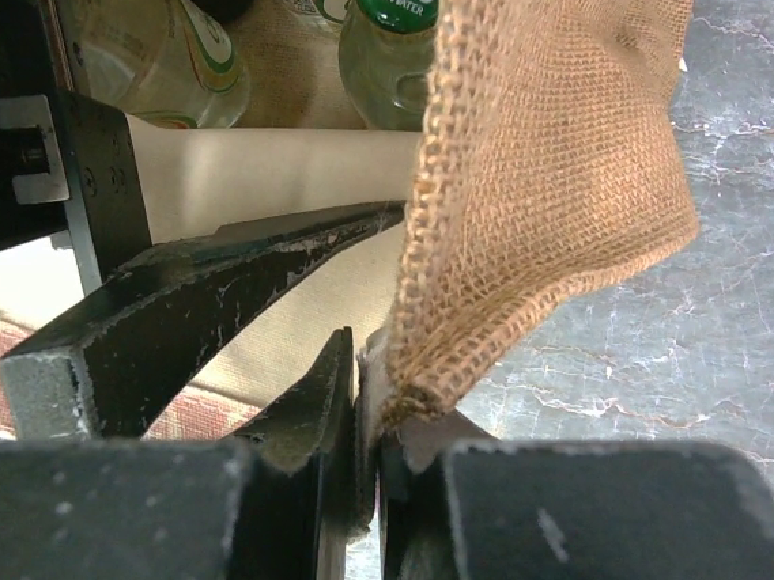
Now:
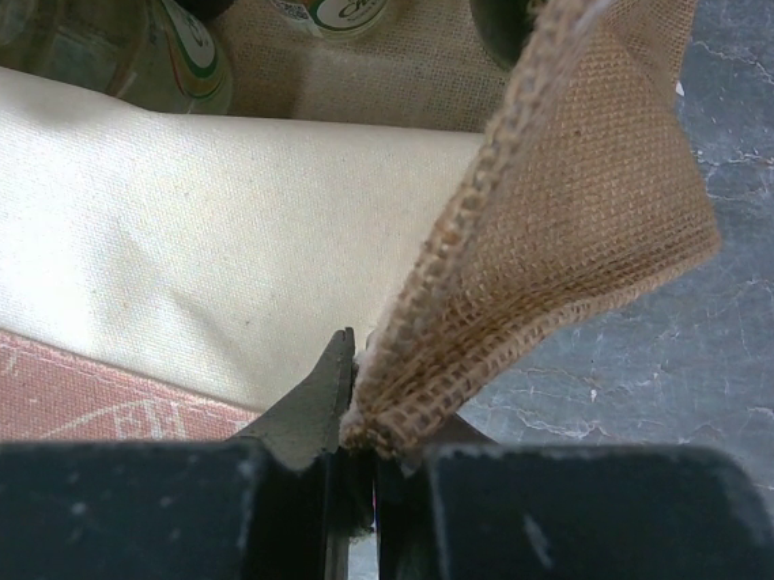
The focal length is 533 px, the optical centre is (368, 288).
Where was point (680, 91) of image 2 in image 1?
[683, 67]
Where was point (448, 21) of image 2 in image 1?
hidden
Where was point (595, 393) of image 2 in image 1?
[610, 370]
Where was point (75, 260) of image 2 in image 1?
hidden
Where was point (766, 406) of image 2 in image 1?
out of view
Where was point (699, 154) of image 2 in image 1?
[706, 127]
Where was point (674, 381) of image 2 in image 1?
[690, 356]
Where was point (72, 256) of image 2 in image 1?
hidden
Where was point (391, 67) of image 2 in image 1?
hidden
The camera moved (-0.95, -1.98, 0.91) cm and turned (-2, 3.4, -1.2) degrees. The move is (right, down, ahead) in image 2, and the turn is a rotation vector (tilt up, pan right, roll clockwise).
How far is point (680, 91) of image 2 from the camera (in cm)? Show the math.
Match in image 1: (683, 67)
Lens distortion: small
With the camera's turn undone = (683, 67) rotated by (2, -3.4, 1.2) degrees = (651, 59)
Parallax in y = 59 - 91 = -32 px
Pixels from centre = 59 - 288 = -229 px
Depth = (focal length * move down - pixels from centre * move ahead) / parallax = (533 * (-1.98) - (-229) * 0.91) / (-32) = (-1055.34 - (-208.39)) / (-32) = -846.95 / (-32) = 26.5 cm
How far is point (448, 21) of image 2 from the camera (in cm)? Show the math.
Match in image 1: hidden, so can't triangulate
Depth by eye: about 26.5 cm
